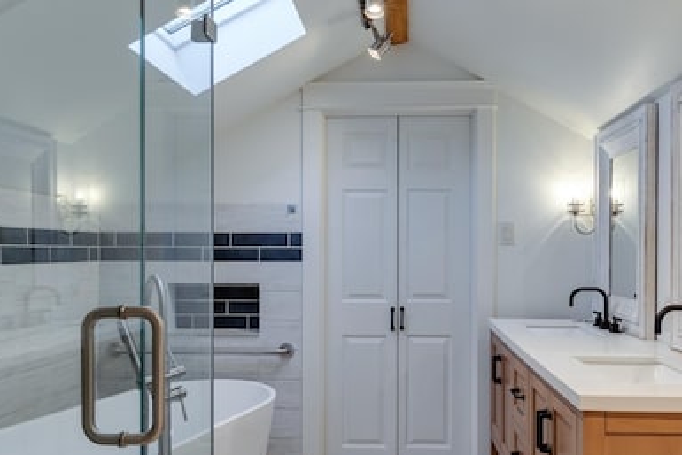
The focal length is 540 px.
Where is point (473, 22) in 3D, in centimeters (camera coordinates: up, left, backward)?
(93, -61, -237)

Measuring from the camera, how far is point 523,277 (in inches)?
112

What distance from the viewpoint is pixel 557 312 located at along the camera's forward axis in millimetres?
2824

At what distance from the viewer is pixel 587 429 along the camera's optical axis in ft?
4.15

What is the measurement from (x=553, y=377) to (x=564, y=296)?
4.76 ft

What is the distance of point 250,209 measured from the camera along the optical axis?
3.10 meters

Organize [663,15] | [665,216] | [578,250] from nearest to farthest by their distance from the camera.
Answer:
[663,15] < [665,216] < [578,250]

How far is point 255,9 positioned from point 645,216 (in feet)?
6.55

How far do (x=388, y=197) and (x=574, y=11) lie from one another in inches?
59.8

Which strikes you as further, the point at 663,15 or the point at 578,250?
the point at 578,250

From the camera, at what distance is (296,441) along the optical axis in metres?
3.03

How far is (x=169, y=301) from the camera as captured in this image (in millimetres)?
1544

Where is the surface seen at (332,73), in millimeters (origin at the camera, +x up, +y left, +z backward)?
(876, 34, -3099)

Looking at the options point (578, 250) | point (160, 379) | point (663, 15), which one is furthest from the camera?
point (578, 250)

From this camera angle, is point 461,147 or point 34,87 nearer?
point 34,87

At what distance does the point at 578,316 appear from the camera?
2.77 meters

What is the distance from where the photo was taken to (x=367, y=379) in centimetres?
311

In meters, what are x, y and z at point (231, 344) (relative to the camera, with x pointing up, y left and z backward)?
(-0.66, 0.60, -3.10)

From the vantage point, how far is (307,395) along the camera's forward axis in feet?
9.89

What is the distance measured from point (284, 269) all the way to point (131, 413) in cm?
173

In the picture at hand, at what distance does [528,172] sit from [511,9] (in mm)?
1031

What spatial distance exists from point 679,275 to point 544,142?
1236 millimetres
